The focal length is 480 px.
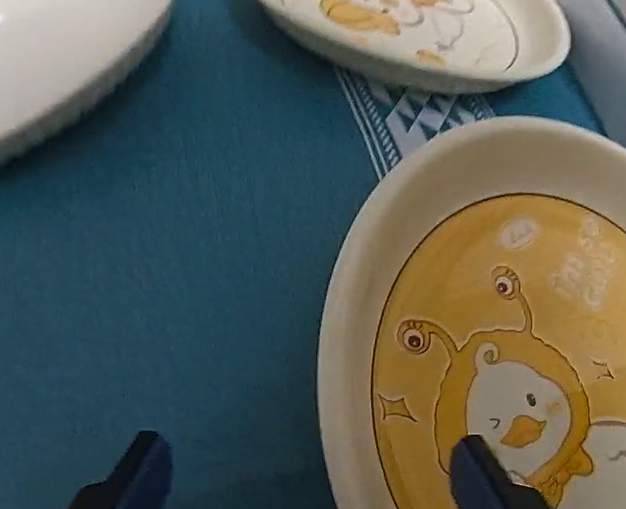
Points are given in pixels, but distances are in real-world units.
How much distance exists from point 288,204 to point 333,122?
2.21 inches

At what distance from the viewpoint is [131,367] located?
163 mm

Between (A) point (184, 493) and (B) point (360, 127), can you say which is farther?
(B) point (360, 127)

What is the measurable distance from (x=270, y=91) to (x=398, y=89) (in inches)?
2.77

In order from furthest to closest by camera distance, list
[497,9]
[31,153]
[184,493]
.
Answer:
[497,9] > [31,153] > [184,493]

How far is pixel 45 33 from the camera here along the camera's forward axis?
0.218 meters

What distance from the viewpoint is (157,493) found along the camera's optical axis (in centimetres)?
9.0

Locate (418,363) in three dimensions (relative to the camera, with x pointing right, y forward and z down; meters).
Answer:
(0.038, 0.166, 0.039)

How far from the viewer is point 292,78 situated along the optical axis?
0.245 m

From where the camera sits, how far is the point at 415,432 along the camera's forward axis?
0.154 m

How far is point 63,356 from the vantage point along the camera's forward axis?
0.161m

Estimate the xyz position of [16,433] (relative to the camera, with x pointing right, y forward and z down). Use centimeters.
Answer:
(-11.2, 14.4, 6.3)

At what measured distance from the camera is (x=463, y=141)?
0.173 meters

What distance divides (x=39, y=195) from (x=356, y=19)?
19.4 centimetres

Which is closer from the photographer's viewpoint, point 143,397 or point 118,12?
point 143,397

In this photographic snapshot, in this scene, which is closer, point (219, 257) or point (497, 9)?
point (219, 257)

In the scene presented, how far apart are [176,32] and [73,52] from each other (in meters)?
0.063

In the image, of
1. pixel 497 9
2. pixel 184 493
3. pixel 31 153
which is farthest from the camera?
pixel 497 9

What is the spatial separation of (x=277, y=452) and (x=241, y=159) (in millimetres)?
129

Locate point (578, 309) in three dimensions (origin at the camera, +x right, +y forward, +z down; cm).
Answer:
(11.8, 18.8, 2.0)

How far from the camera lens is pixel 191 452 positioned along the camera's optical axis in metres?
0.151

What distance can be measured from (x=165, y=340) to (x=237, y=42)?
17.8 cm

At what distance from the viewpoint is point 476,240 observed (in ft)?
0.615
